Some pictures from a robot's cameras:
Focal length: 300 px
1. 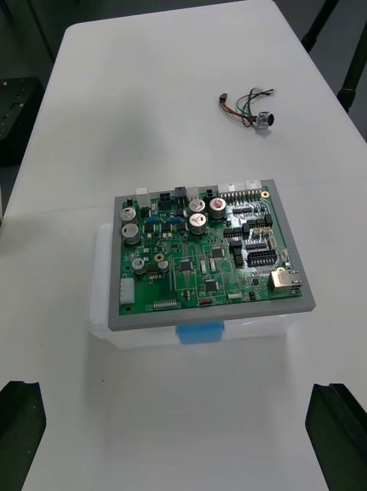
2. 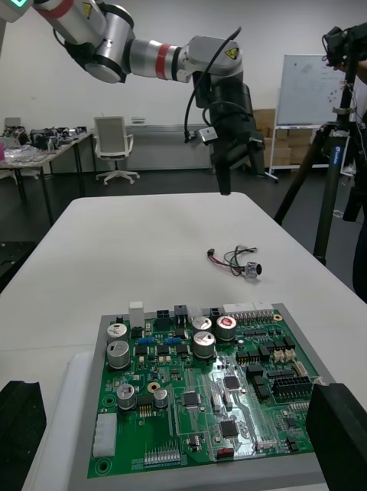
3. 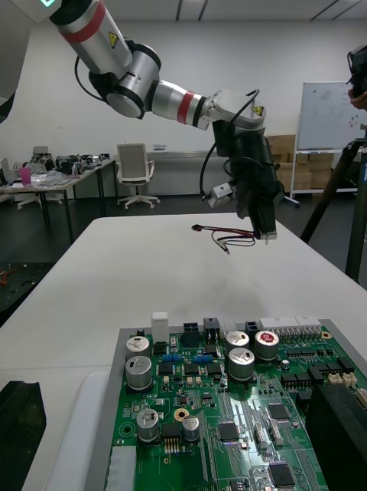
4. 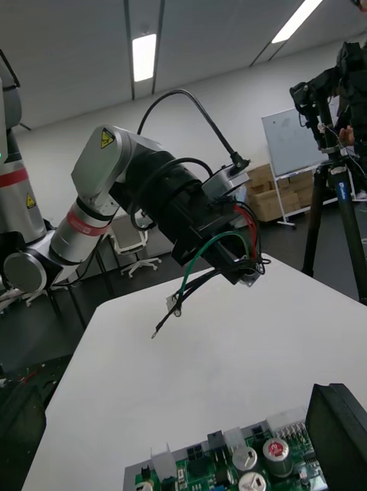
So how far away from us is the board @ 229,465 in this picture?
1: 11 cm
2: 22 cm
2
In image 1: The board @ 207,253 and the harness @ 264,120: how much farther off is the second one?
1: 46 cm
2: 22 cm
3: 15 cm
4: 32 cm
4
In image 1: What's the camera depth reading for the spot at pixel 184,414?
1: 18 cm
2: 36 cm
2
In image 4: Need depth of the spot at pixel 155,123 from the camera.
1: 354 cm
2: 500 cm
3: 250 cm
2
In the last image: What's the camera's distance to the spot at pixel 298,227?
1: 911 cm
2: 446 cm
2
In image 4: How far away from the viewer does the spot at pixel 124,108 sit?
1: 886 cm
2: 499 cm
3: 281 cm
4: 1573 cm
2
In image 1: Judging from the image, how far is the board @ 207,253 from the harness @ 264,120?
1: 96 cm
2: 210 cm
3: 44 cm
3
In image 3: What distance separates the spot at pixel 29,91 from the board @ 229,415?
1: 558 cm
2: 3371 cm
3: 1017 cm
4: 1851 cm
1
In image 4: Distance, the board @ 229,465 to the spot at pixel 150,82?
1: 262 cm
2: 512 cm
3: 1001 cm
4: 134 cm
2
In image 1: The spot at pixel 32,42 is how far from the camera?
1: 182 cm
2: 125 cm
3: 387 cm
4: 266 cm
4
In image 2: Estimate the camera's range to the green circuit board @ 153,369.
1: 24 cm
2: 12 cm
1
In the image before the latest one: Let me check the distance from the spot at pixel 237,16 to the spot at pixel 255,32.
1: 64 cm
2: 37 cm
2
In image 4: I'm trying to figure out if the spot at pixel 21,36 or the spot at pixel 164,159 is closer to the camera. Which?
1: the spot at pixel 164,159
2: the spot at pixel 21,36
1
